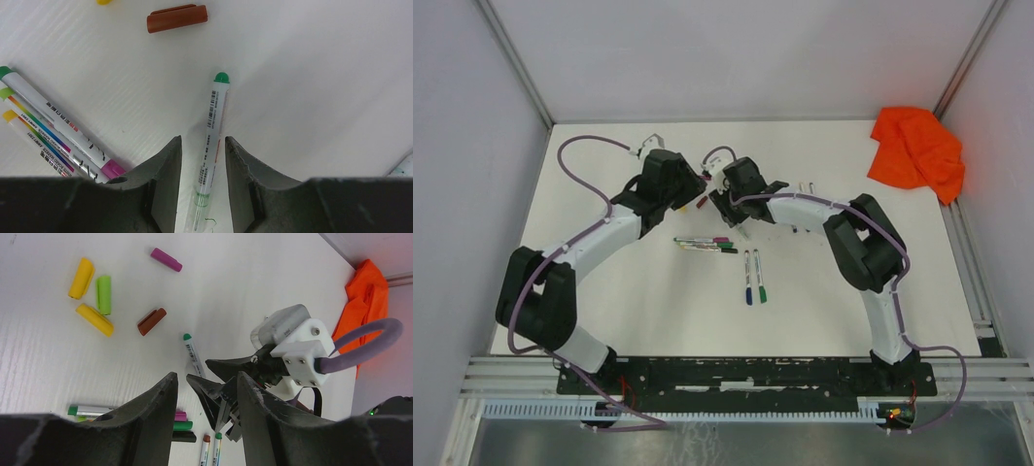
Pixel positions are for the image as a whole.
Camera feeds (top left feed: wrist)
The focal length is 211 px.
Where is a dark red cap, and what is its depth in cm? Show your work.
Pixel: (177, 18)
Edge pixels: (146, 23), (206, 11)
Span in the image = sqrt((206 - 146)**2 + (23 - 11)**2) = 61 px
Actual span ~ 4.1 cm
Distance = focal length * actual span / span in the image = 211 * 4.1 / 61 = 14.2 cm
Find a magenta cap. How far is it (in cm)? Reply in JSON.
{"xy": [113, 170], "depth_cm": 15.7}
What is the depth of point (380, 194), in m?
0.033
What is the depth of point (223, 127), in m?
0.163
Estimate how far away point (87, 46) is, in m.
0.152
